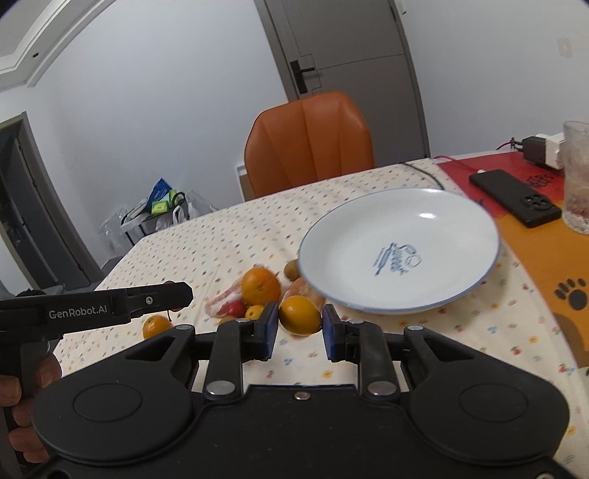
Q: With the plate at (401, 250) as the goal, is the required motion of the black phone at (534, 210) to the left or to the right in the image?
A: left
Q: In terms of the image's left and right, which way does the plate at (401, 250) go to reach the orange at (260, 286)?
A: left
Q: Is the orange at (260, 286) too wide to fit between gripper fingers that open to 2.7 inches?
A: no
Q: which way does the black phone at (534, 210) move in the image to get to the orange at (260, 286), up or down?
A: down
